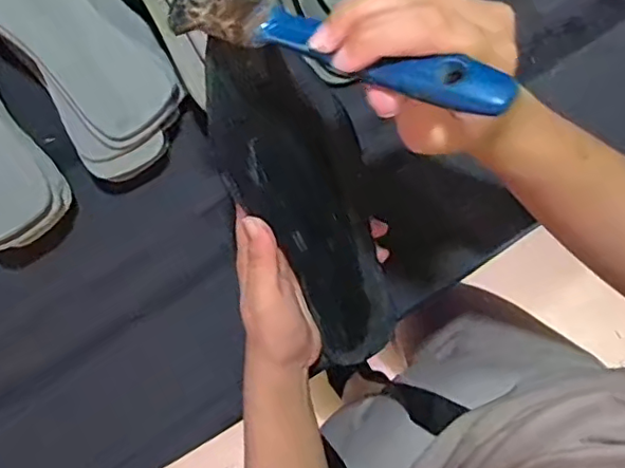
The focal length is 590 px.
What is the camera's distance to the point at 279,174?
0.339 meters

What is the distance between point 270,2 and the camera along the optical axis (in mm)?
254

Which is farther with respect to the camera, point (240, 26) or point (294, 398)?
point (294, 398)

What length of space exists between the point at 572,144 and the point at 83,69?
317 millimetres

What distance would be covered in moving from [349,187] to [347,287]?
7.6cm

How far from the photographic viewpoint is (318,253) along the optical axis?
38.2 centimetres

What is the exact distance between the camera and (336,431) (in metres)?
0.585

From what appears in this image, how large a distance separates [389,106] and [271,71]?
0.325 feet

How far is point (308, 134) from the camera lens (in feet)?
1.091

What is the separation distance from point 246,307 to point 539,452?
0.176 meters

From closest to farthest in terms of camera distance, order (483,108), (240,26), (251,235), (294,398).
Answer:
(483,108) < (240,26) < (251,235) < (294,398)

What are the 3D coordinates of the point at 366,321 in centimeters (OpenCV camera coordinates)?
(3.8, 6.1, 42.4)

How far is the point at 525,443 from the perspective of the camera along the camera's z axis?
0.298 metres

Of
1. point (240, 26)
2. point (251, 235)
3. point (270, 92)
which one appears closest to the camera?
point (240, 26)

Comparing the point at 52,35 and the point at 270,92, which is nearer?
the point at 270,92

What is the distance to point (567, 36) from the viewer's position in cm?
47.9

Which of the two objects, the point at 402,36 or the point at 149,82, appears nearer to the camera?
the point at 402,36

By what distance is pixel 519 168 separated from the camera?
315 millimetres

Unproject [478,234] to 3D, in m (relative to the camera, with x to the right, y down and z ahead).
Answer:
(0.117, -0.001, 0.423)

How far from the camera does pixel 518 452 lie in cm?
29.6

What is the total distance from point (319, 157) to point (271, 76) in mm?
59

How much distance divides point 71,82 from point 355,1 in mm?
256

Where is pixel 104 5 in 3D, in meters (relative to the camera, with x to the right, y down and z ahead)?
(-0.148, -0.162, 0.409)
